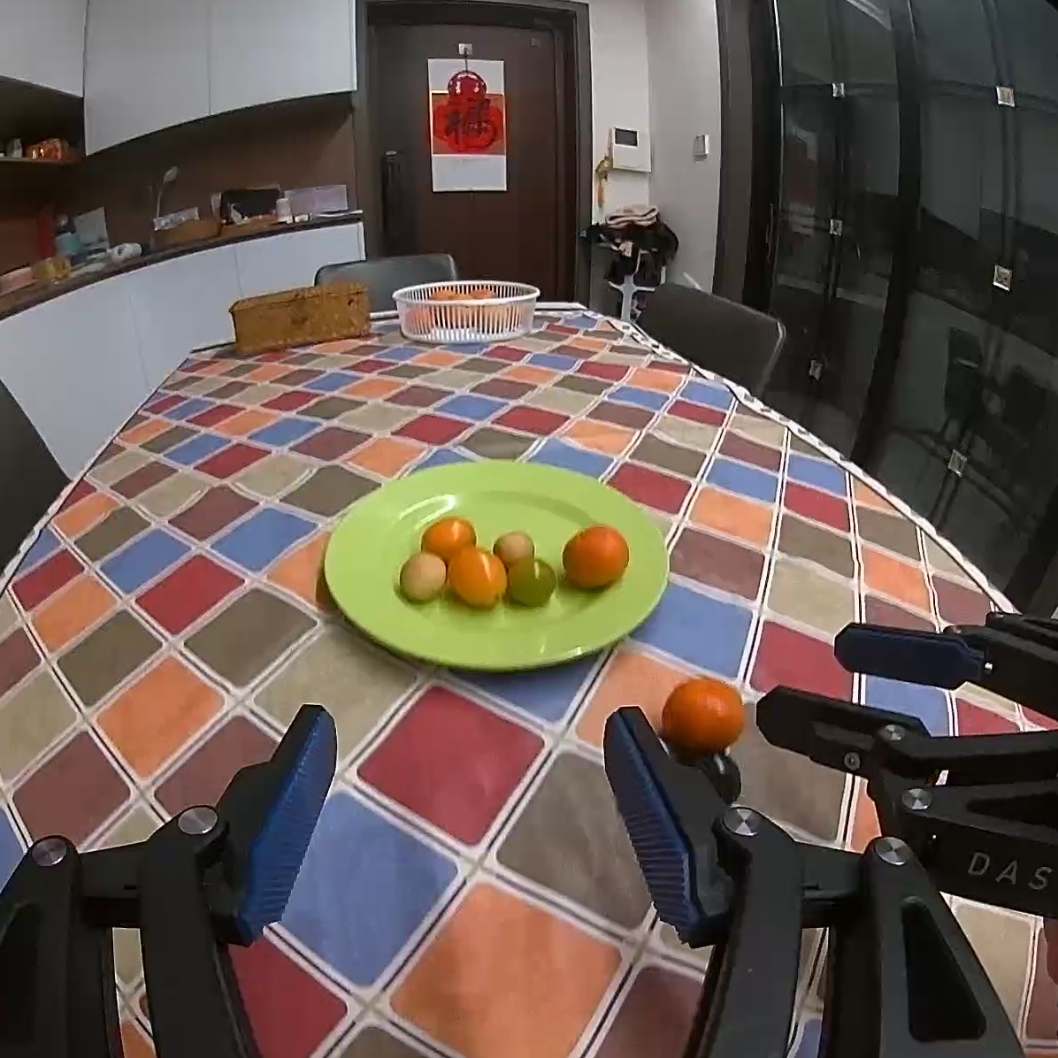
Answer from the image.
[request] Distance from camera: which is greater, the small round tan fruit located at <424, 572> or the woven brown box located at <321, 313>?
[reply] the woven brown box
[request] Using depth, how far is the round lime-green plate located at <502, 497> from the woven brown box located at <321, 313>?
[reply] 68.5 cm
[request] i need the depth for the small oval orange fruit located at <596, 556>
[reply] 31.5 cm
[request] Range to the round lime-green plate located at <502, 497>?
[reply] 41.6 cm
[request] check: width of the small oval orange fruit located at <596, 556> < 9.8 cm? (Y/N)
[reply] Y
